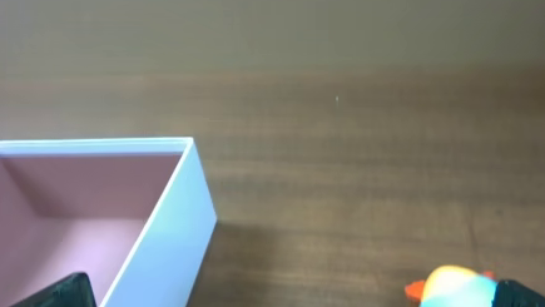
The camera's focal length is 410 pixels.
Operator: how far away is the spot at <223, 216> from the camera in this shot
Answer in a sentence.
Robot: Seen from the camera, the spot at <223, 216> lies at a depth of 38.4 centimetres.
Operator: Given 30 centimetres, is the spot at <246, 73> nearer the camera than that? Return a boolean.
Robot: false
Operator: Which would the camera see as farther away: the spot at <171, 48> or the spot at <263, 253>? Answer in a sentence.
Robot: For the spot at <171, 48> versus the spot at <263, 253>, the deeper object is the spot at <171, 48>.
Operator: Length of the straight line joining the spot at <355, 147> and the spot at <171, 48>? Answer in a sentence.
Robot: As the crow flies, the spot at <355, 147> to the spot at <171, 48> is 35.5 centimetres.
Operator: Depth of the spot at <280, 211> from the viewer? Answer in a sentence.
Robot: The distance between the lens and the spot at <280, 211> is 37.8 centimetres.
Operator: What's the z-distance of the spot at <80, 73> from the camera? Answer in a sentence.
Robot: Relative to the camera, the spot at <80, 73> sits at a depth of 70.6 centimetres.
